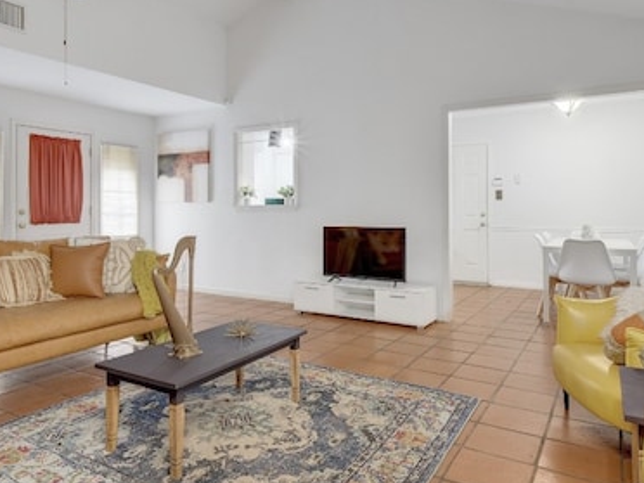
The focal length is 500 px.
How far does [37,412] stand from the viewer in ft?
9.30

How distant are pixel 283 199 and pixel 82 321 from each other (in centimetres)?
310

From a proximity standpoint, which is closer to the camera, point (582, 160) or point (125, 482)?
point (125, 482)

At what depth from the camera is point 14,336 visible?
9.69 ft

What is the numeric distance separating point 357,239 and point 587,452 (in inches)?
123

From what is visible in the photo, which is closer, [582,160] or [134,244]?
[134,244]

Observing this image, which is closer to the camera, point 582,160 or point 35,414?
point 35,414

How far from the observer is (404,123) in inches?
205

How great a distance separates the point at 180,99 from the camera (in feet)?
19.3

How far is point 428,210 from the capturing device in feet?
16.9

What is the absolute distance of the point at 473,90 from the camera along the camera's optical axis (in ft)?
15.9

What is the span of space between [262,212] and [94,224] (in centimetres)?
221

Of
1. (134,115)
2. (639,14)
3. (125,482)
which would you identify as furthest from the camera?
(134,115)

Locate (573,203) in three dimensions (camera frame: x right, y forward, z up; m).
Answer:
(3.27, 6.85, 0.53)

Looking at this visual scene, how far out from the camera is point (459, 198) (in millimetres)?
7573

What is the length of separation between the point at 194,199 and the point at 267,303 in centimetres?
182

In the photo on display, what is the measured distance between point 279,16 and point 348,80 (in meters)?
1.28

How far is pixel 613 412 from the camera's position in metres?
2.40

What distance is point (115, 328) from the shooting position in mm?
3602

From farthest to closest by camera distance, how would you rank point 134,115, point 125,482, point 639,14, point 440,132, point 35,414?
point 134,115
point 440,132
point 639,14
point 35,414
point 125,482

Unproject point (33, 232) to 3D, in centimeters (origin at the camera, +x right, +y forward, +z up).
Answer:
(-336, 562, 11)

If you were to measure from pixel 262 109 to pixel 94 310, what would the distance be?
11.3ft

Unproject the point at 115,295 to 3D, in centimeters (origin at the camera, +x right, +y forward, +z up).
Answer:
(-158, 377, -40)
